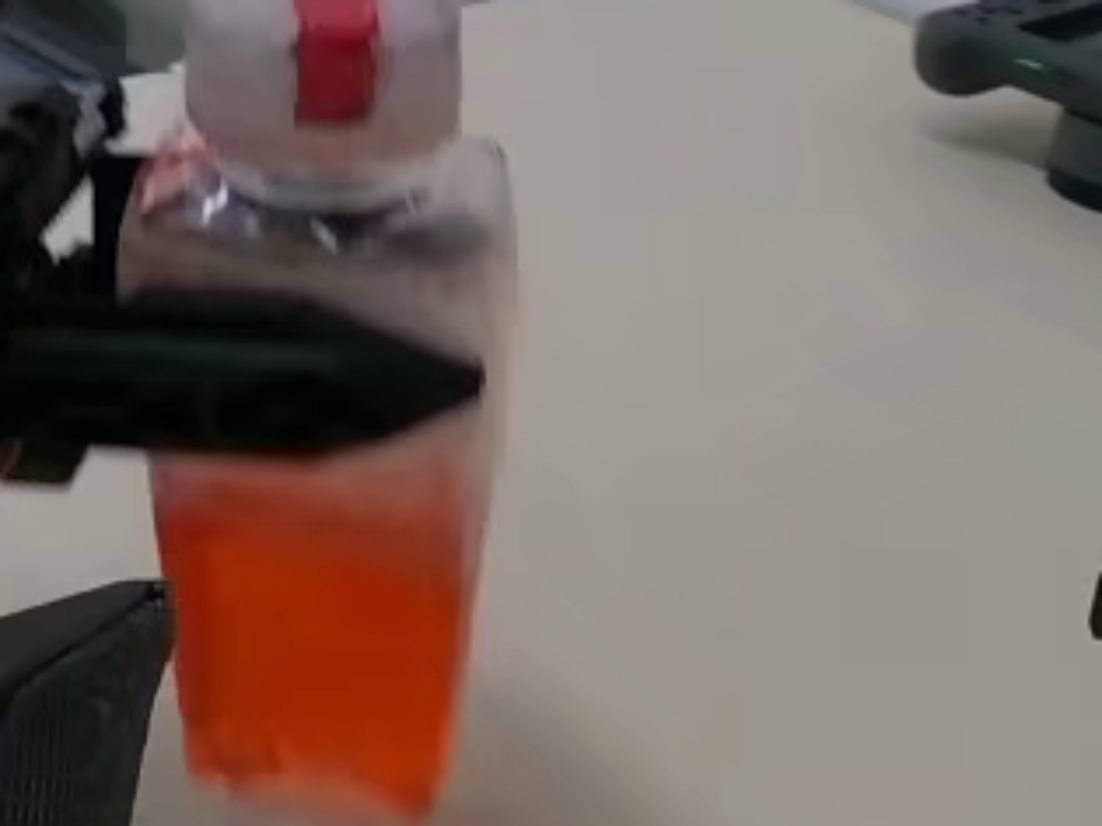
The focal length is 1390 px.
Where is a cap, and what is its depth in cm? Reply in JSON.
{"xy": [320, 54], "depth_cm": 18.4}
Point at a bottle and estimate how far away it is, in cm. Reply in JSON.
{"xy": [320, 176], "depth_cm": 19.7}
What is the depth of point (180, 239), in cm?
20.2
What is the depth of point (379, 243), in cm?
20.2
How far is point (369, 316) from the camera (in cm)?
20.1
